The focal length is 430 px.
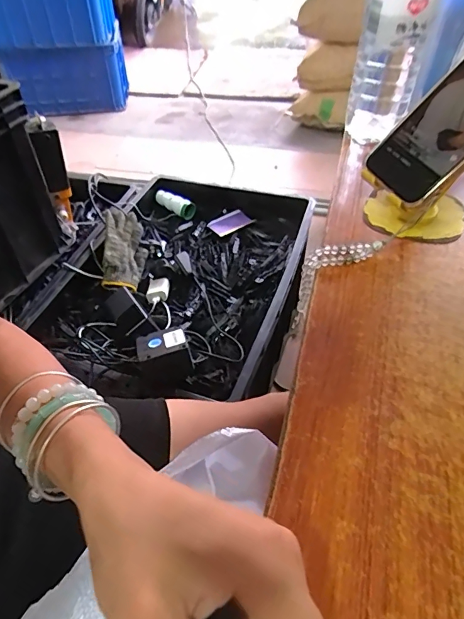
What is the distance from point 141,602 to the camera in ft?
0.432

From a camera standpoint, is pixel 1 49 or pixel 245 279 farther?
pixel 1 49

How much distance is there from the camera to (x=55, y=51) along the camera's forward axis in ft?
6.525

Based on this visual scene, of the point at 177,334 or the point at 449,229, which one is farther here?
the point at 177,334

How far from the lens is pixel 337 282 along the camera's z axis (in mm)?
373

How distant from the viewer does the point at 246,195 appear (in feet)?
3.397

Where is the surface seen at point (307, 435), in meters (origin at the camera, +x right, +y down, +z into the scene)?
(0.047, 0.080, 0.272)

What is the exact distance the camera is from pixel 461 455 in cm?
26.6

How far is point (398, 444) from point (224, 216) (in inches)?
32.91

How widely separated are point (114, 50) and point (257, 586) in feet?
7.983

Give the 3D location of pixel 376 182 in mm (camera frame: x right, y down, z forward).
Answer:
(132, -117, 411)

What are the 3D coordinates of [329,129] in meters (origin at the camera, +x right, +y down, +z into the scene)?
(0.398, -0.739, 1.835)

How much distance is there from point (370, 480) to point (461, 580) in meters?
0.061

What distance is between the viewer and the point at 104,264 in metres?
0.815

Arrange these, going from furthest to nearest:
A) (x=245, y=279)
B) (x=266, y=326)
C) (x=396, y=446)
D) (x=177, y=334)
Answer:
(x=245, y=279) > (x=266, y=326) > (x=177, y=334) > (x=396, y=446)

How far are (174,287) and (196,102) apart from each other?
171.6 centimetres

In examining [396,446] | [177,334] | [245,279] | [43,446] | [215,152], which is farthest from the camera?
[215,152]

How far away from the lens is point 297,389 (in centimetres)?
29.7

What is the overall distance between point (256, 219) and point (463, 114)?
666mm

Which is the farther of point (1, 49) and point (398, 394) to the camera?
point (1, 49)

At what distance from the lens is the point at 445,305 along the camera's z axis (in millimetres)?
356

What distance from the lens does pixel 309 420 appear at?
0.921ft

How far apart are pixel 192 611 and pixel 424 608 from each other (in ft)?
0.446
